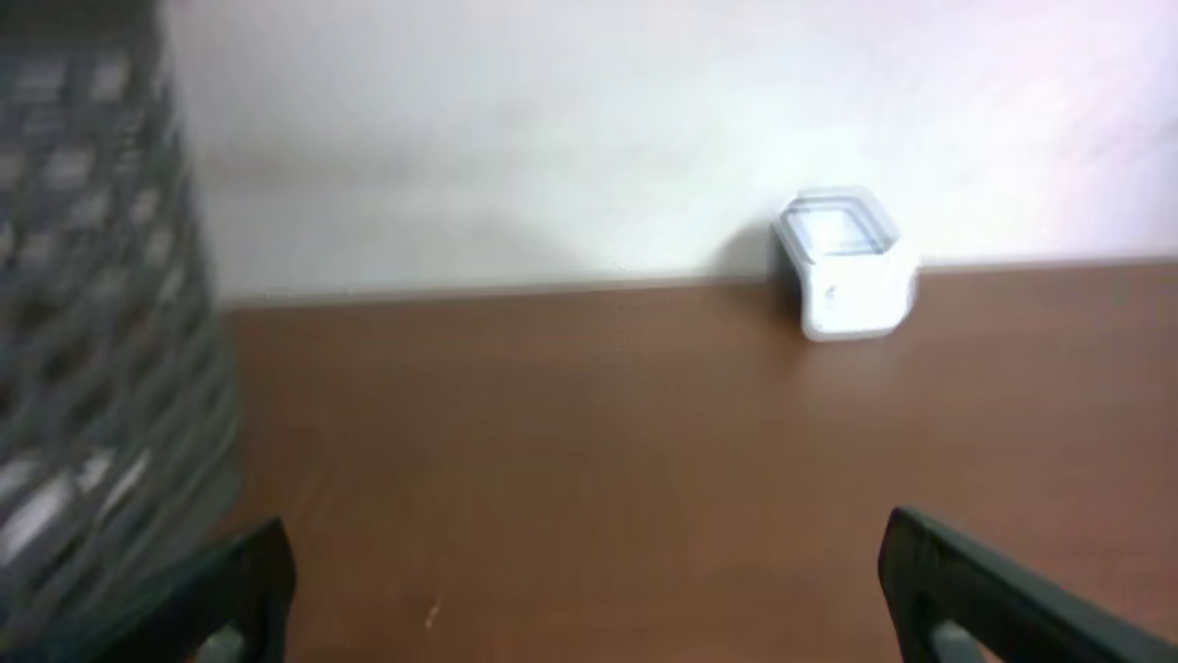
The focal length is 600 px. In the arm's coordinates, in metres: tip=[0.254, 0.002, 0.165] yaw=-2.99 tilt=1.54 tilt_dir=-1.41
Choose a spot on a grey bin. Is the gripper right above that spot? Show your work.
Grey bin: pixel (116, 365)
Spot straight below the gripper: below the picture
Error right in the picture ≈ -0.205 m
Error up in the picture ≈ 0.148 m
Picture right, in the arm's axes = (cos(yaw), sin(yaw)) = (cos(-2.99), sin(-2.99)) = (-0.989, -0.151)
Picture up, in the arm's axes = (-sin(yaw), cos(yaw)) = (0.151, -0.989)
Move = error right * picture right + error up * picture up = -0.205 * (-0.989, -0.151) + 0.148 * (0.151, -0.989) = (0.225, -0.115) m
New position = tip + move = (0.254, 0.002) + (0.225, -0.115) = (0.479, -0.113) m
Length of the move = sqrt(0.225^2 + (-0.115)^2) = 0.253 m
Lined up (within 0.02 m)? 0.253 >= 0.02, so no
